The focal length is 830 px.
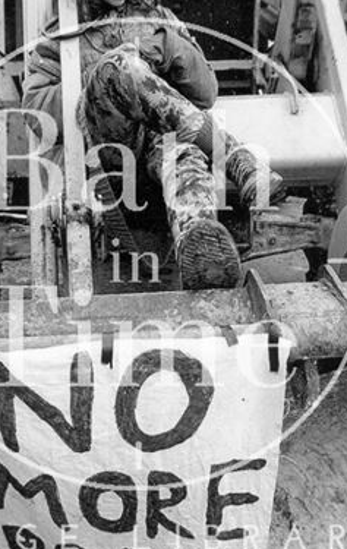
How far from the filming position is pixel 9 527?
7.00ft

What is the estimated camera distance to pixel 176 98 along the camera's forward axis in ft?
7.90

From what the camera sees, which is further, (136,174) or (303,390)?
(136,174)

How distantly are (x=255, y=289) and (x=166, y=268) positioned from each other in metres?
0.74

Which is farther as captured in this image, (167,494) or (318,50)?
(318,50)

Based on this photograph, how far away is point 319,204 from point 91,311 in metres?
1.44

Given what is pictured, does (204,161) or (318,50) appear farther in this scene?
(318,50)

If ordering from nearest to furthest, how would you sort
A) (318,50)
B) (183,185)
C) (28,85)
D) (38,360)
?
(38,360), (183,185), (28,85), (318,50)

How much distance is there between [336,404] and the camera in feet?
7.58

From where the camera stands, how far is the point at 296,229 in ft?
14.8

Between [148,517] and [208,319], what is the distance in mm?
537

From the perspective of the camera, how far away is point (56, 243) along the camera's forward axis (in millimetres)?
2564

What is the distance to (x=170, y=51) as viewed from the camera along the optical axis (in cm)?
258

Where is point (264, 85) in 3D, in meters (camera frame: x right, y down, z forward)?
(0.41, -0.86, 3.83)

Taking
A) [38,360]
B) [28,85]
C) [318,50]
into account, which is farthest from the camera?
[318,50]

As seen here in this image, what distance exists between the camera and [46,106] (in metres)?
2.76

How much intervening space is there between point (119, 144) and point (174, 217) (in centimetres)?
42

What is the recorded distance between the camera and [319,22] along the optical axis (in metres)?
3.28

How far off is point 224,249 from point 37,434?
65 cm

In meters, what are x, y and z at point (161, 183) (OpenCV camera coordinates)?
(-0.03, -0.26, 2.41)

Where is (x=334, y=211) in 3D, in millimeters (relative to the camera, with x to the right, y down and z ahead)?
(592, -232, 3100)

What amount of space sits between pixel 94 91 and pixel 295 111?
0.91 meters

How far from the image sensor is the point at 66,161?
8.68 ft
